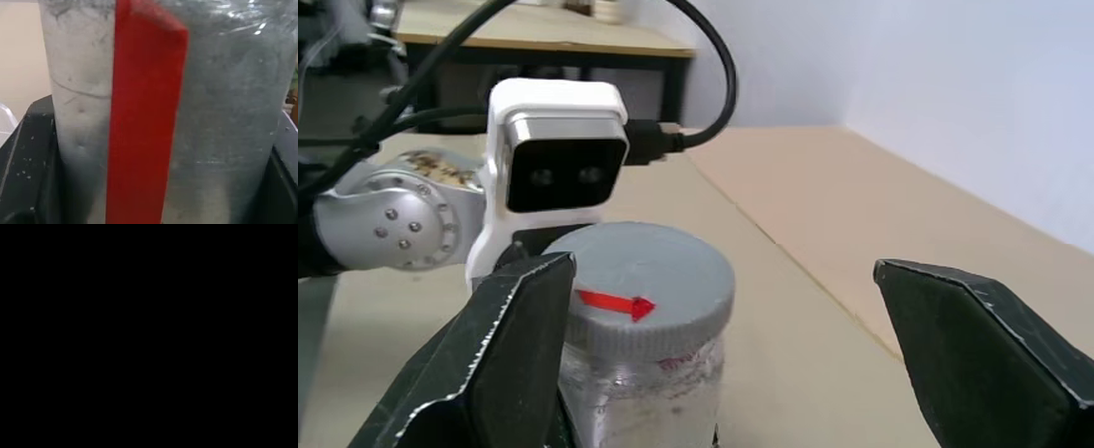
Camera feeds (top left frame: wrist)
What's the depth to the surface at <91, 3>? I need it in meters. Number only.
Answer:
0.055
From where this photo was taken, how far away is the surface at <100, 203>? I need it in meters. Number only.
Answer:
0.068
How far is the surface at <91, 3> located from the surface at <100, 203>? I need it in meters. Number only.
Answer:
0.035
Is the surface at <267, 105> in excess of 0.05m from the lens? Yes or no?
Answer:
Yes.
Depth estimate for the surface at <60, 113>, please. I need it in meters. Number only.
Answer:
0.065
Please determine how far apart the surface at <56, 43> and the surface at <219, 186> are. I need it in meters. Number only.
Answer:
0.036
distance camera the surface at <74, 208>
I need it in meters. Number only.
Answer:
0.073
